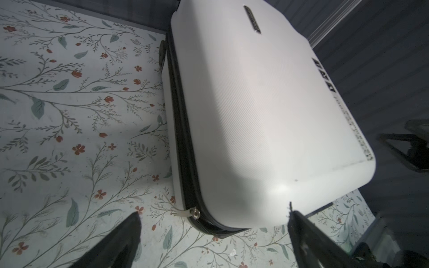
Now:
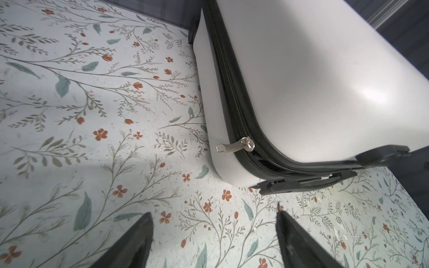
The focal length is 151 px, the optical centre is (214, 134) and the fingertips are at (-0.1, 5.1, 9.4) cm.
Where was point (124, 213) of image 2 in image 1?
[105, 210]
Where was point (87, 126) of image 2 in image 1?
[66, 143]
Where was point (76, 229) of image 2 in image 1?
[68, 226]
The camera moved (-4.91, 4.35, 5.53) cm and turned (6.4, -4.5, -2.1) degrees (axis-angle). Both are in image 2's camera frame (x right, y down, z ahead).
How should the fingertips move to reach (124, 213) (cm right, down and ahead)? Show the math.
In image 1: (105, 210)
Lens distortion: small
With the camera's turn undone = (105, 210) rotated by (-6.4, 4.5, 2.1) degrees = (113, 224)
Shift in x = 113 - 124 = -11 px
Pixels from centre = 113 - 214 = -101 px
Depth = (focal length × move right - pixels from centre × move ahead) / shift = (151 × (-4.91) - (-101) × 5.53) / (-11) = (-741.41 - (-558.53)) / (-11) = -182.88 / (-11) = 16.6 cm
Right of the camera ≈ -10.0 cm
Down from the camera ≈ 8.1 cm
Offset = (right, down, depth) - fingertips = (-10.0, 8.1, 16.6) - (-0.1, 5.1, 9.4) = (-9.9, 3.0, 7.2) cm
Would the fingertips close on that exact spot? no
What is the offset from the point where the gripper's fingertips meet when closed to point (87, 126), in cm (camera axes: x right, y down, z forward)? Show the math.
In image 1: (66, 143)
Lens distortion: small
With the camera's turn undone = (66, 143) rotated by (-6.4, 4.5, 2.1) degrees = (86, 154)
Shift in y = 154 - 126 = 28 px
Pixels from centre = 154 - 134 = 20 px
Depth = (focal length × move down - pixels from centre × move ahead) / shift = (151 × 4.35 - 20 × 5.53) / 28 = (656.85 - 110.6) / 28 = 546.25 / 28 = 19.5 cm
Right of the camera = (x - centre x) × depth / focal length = (87 - 214) × 19.5 / 151 = -16.4 cm
Down from the camera = (y - centre y) × depth / focal length = (126 - 134) × 19.5 / 151 = -1.0 cm
Offset = (right, down, depth) - fingertips = (-16.4, -1.0, 19.5) - (-0.1, 5.1, 9.4) = (-16.3, -6.1, 10.1) cm
Would the fingertips close on that exact spot? no
